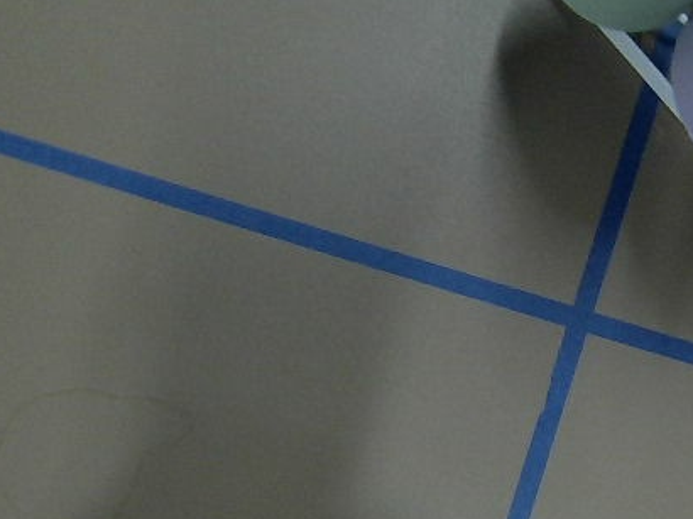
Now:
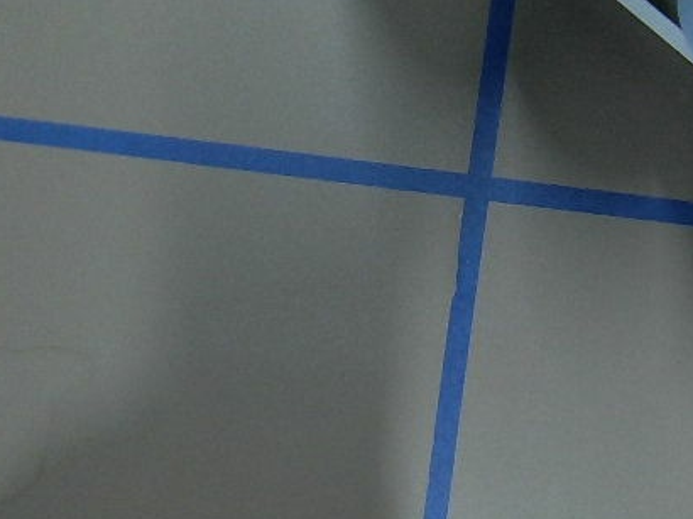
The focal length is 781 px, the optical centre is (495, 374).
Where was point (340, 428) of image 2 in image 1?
[415, 517]
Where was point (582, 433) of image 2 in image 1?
out of view
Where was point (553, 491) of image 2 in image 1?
out of view
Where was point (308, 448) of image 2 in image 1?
out of view
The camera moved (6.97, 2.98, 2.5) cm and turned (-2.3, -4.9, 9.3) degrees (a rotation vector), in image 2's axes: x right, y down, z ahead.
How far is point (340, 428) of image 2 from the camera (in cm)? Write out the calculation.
Same point in image 1: (415, 517)
Lens distortion: small
Corrected for the turn = (415, 517) rotated by (2.3, 4.9, -9.3) degrees = (503, 490)
Shift in x = 503 - 340 = 163 px
Pixels from centre = 503 - 495 = 8 px
Depth = (focal length * move right - pixels from centre * move ahead) / shift = (781 * 6.97 - 8 * 2.5) / 163 = (5443.57 - 20) / 163 = 5423.57 / 163 = 33.3 cm
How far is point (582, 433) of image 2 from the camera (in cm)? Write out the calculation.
Same point in image 1: out of view, so can't triangulate
Estimated depth ≈ 32.9 cm
